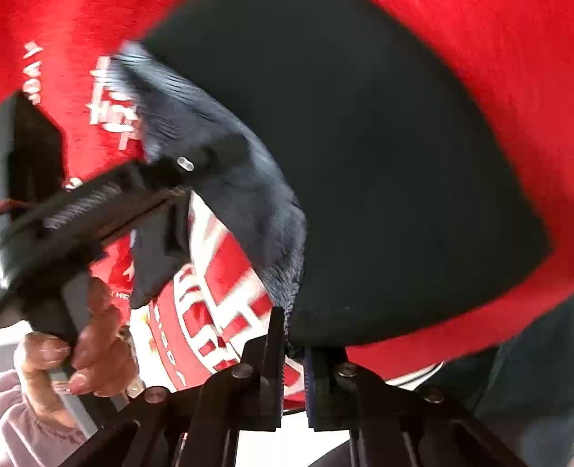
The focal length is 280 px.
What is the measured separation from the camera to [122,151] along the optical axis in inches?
17.93

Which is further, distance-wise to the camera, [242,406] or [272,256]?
[272,256]

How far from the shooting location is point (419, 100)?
9.2 cm

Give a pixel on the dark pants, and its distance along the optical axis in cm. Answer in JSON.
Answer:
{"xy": [366, 152], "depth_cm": 10.9}

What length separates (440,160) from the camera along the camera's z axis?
0.306 feet

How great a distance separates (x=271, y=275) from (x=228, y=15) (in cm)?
14.6

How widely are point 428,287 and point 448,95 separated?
76 mm

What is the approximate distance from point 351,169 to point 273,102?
1.99 inches

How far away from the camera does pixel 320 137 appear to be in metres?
0.12

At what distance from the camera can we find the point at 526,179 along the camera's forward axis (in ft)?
0.24

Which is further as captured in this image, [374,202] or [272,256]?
[272,256]

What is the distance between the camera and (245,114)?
0.14 metres

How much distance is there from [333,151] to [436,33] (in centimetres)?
7.2

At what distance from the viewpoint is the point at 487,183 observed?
0.08 m

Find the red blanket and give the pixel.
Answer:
(503,39)

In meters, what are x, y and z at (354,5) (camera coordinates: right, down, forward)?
(0.029, -0.102, 0.092)

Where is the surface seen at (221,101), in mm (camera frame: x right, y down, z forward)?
(-35, -71, 137)

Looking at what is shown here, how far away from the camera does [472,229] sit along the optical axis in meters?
0.09

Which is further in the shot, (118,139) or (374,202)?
(118,139)
